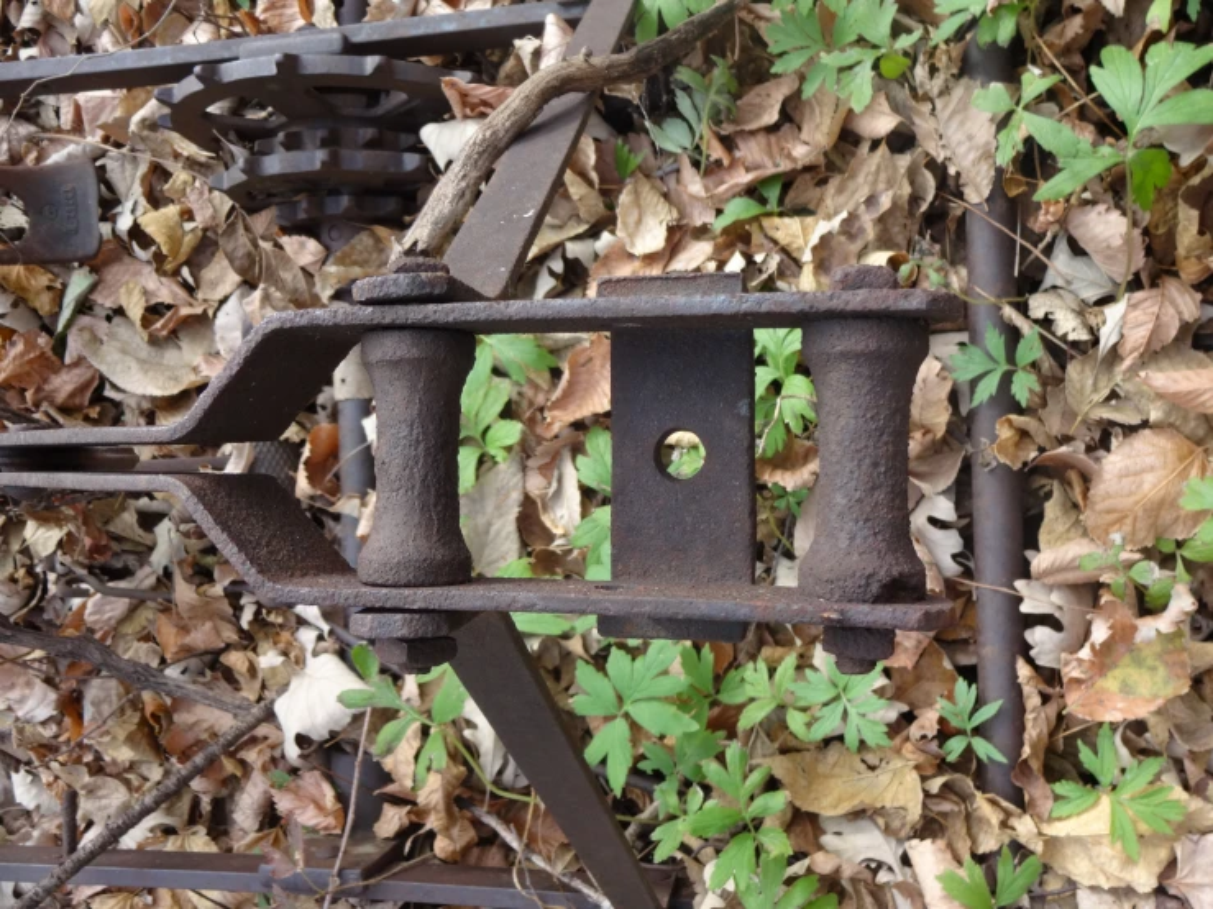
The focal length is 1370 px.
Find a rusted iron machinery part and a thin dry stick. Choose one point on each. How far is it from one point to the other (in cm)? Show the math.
Rusted iron machinery part: at (985, 470), depth ≈ 91.0 cm
Thin dry stick: at (148, 806), depth ≈ 98.6 cm
Gap in the image plane ≈ 62.9 cm
Depth gap = 98.6 − 91.0 = 7.6 cm
Distance = √(gap in the image plane² + depth gap²) = √(62.9² + 7.6²) = 63.4 cm
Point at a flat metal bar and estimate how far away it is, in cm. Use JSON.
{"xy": [644, 486], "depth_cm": 66.4}
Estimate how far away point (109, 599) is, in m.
1.14
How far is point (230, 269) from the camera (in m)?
1.11
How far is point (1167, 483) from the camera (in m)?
0.87
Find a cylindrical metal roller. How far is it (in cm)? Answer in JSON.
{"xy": [862, 458], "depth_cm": 59.5}
